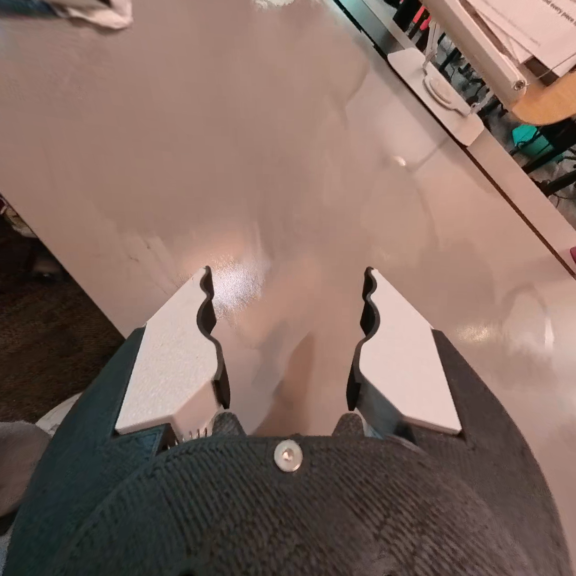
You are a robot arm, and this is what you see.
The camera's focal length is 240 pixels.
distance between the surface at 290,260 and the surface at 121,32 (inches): 10.6
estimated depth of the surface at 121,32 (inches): 9.0
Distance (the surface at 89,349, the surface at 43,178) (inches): 29.5
